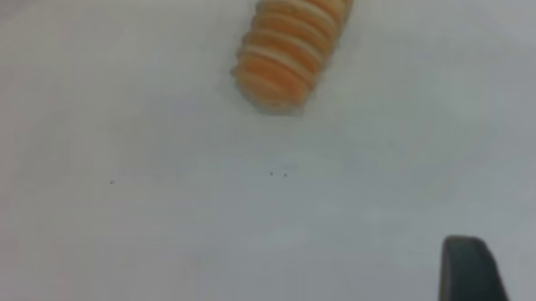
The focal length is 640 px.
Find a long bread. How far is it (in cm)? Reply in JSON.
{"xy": [298, 20], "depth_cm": 45.4}
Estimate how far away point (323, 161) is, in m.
0.452
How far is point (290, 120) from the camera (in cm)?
46.5
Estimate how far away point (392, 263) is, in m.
0.423
